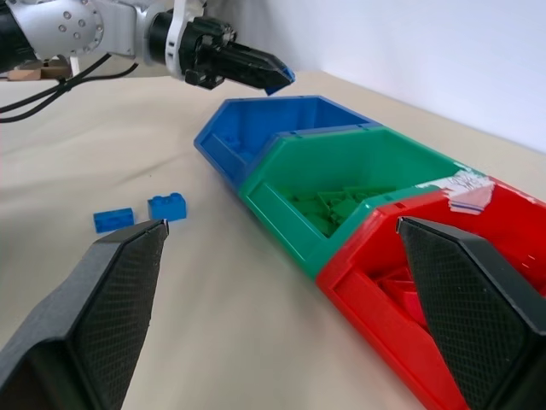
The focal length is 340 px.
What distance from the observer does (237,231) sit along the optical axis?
0.989ft

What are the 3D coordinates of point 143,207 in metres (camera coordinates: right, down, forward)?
(-0.119, 0.003, 0.321)

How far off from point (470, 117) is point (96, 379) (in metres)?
0.758

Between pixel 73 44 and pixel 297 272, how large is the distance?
0.897 feet

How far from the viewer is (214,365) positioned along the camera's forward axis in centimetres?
19.5

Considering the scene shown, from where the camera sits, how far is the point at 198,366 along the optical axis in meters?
0.193

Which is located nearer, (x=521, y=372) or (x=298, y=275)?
(x=521, y=372)

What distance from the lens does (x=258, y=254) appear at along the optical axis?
0.278 meters

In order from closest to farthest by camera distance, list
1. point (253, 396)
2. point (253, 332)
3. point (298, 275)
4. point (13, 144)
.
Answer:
1. point (253, 396)
2. point (253, 332)
3. point (298, 275)
4. point (13, 144)

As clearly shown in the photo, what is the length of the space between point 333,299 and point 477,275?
6.17 inches

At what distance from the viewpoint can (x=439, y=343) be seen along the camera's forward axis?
0.081 m

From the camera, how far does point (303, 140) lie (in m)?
0.300

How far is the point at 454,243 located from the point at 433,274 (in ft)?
0.040

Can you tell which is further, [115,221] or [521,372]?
[115,221]

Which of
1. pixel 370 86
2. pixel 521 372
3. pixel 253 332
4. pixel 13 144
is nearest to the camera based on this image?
pixel 521 372

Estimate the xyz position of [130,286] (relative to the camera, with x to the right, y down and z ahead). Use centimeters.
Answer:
(-3.0, 1.8, 7.4)

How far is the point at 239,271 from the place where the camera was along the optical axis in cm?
26.1

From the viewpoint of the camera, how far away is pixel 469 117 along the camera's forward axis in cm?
65.6

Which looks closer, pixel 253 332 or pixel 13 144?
pixel 253 332

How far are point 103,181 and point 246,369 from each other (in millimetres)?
254

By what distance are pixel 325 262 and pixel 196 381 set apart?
10.6 centimetres

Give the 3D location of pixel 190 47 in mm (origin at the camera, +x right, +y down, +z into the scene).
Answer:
(-70, -142, 304)

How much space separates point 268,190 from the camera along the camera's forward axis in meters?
0.285
